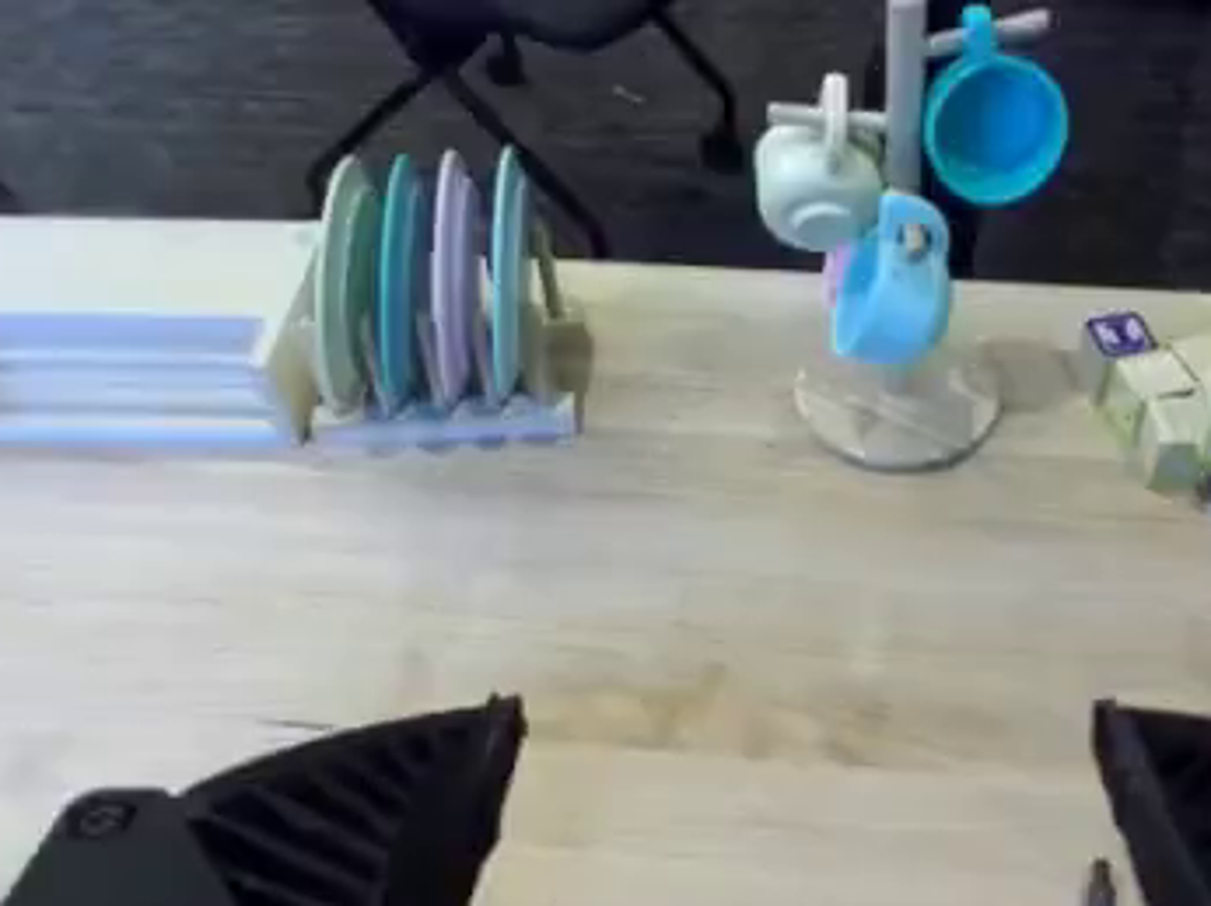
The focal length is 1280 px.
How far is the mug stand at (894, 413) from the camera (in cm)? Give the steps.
Actual size: about 9.7 cm
Opposite edges: (805, 425), (1000, 401)
Size in the image = sqrt((1000 - 805)^2 + (425 - 401)^2) = 196 px
Depth = focal length * actual size / size in the image = 1280 * 9.7 / 196 = 63.3 cm
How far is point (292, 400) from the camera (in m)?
0.613
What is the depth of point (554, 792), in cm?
50.7
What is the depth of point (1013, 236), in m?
2.221
